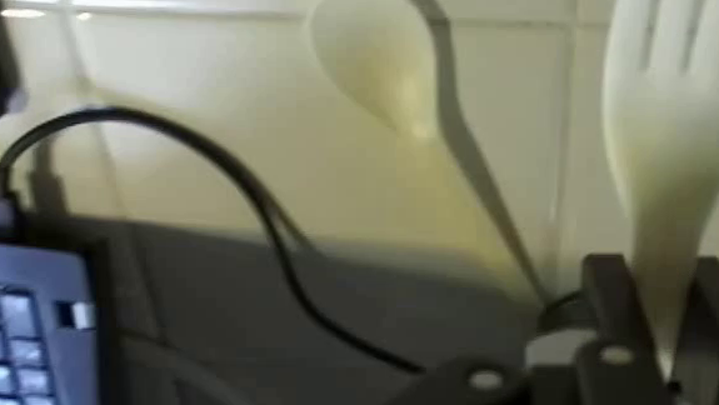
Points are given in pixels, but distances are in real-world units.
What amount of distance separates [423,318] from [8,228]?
0.148m

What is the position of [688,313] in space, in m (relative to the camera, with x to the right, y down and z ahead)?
(0.058, 0.019, 0.154)

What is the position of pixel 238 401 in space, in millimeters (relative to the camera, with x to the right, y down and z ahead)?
(-49, 82, 387)

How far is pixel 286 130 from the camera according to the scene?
12.21 inches

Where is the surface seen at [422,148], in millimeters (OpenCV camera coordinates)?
(21, -18, 296)

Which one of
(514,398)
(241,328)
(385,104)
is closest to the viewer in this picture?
(514,398)

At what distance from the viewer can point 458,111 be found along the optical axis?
295 mm

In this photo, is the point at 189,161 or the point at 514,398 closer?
the point at 514,398

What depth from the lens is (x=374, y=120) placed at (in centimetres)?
30.2

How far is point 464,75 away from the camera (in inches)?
11.33

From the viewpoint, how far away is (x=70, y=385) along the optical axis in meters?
0.369

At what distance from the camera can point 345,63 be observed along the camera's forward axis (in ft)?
0.927

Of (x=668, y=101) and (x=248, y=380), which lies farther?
(x=248, y=380)

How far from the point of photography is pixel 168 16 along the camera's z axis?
293 mm

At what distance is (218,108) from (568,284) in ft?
0.452

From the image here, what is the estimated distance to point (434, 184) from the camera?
31.0cm

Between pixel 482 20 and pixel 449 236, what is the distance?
8.3 centimetres

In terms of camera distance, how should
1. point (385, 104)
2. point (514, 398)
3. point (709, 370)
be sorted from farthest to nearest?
point (385, 104) → point (709, 370) → point (514, 398)

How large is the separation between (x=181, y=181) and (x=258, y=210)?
28 millimetres

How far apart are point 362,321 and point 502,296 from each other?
0.183 ft

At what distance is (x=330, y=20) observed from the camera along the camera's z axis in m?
0.276

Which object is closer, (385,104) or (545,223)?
(385,104)

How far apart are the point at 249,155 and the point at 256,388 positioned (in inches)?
4.57
